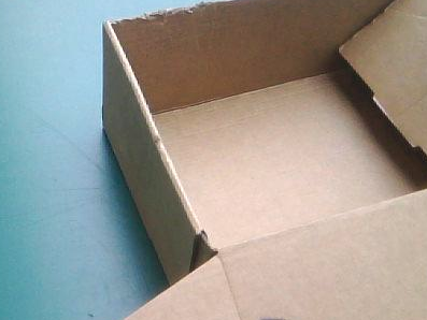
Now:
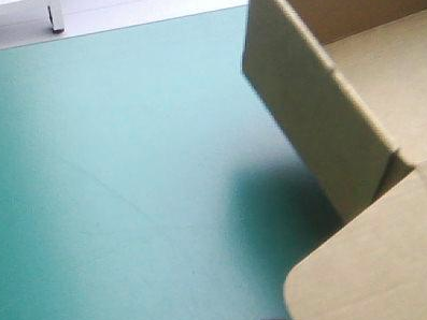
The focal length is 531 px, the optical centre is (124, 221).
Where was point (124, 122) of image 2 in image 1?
[84, 74]
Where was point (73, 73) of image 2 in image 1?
[32, 12]
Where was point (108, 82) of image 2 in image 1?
[69, 25]
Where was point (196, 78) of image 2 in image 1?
hidden
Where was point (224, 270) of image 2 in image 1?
hidden
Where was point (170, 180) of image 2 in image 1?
hidden
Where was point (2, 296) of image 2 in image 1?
out of view
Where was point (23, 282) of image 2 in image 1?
out of view
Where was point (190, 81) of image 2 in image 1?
hidden
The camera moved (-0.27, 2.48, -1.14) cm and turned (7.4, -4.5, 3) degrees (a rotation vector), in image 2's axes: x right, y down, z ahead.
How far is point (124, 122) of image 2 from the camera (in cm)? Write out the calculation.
Match in image 1: (84, 74)
Lens distortion: small
Corrected for the turn = (84, 74) rotated by (-7.4, 4.5, -3) degrees = (121, 147)
Shift in y = 147 - 122 = 25 px
Pixels from centre = 147 - 221 = -74 px
Depth = (focal length * move down - pixels from centre * move ahead) / shift = (531 * 2.48 - (-74) * (-1.14)) / 25 = (1316.88 - 84.36) / 25 = 1232.52 / 25 = 49.3 cm
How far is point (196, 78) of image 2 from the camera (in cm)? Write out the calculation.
Match in image 1: hidden, so can't triangulate
Depth by eye ≈ 53.6 cm
